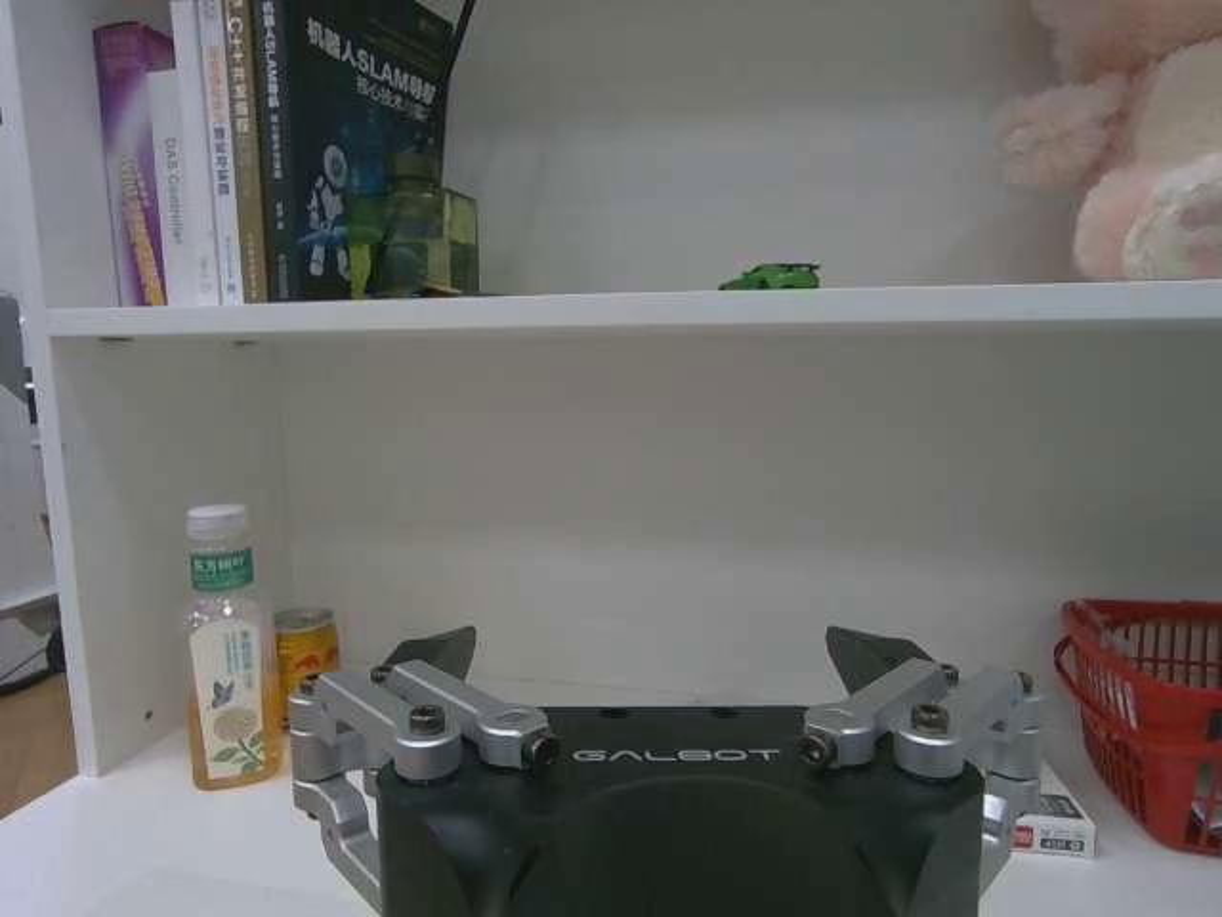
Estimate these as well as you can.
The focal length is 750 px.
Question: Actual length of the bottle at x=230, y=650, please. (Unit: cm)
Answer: 20.6 cm

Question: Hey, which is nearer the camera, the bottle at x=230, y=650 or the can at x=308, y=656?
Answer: the bottle

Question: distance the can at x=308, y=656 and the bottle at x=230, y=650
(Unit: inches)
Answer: 3.6 in

